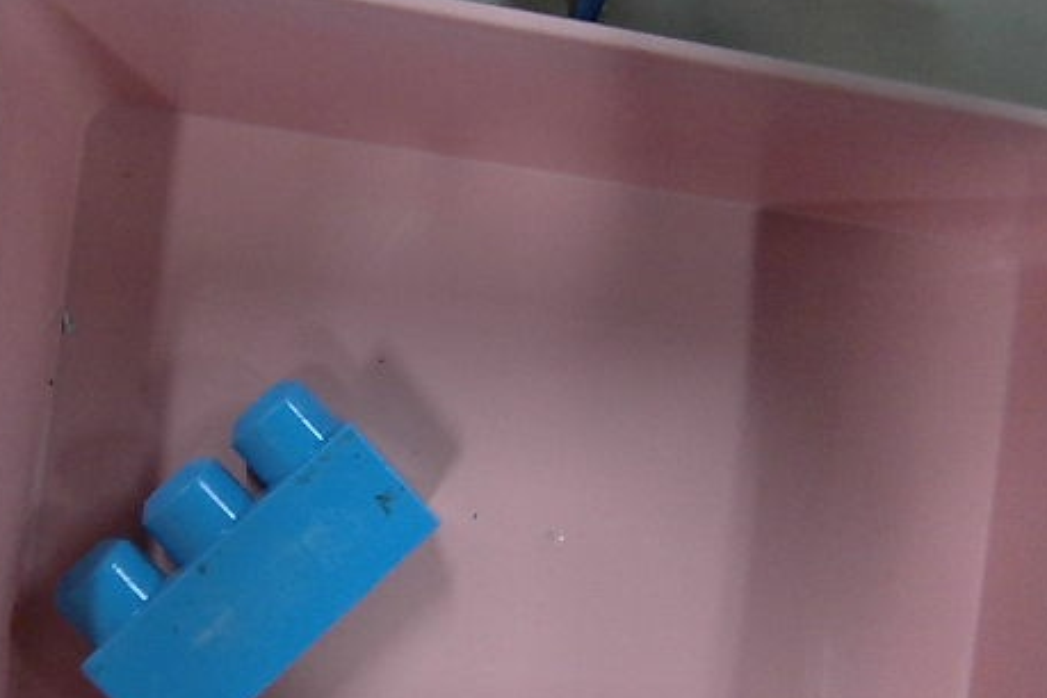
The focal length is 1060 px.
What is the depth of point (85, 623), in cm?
30.3
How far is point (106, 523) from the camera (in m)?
0.332
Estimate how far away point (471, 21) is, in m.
0.223
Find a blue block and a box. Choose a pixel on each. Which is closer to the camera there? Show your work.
Blue block: at (192, 639), depth ≈ 28.6 cm
Box: at (740, 352), depth ≈ 36.7 cm
Depths: 28.6 < 36.7
Answer: blue block
